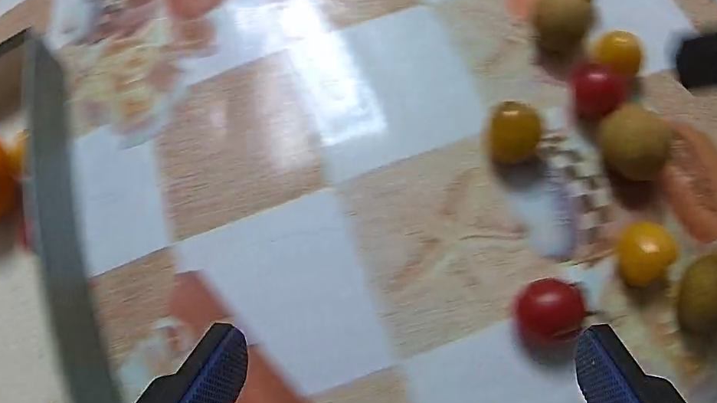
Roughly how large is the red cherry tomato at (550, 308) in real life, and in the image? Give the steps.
Physical span ~ 2.0 cm
Edges: (550, 278), (550, 342)
Span in the image = 342 - 278 = 64 px
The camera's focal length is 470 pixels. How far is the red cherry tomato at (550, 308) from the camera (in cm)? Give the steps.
Distance = focal length * physical span / span in the image = 470 * 2.0 / 64 = 14.7 cm
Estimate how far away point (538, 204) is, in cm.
16.7
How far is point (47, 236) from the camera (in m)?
0.132
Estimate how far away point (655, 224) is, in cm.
15.2
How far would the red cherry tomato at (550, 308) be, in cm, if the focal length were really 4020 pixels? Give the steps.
Distance = focal length * physical span / span in the image = 4020 * 2.0 / 64 = 125.6 cm
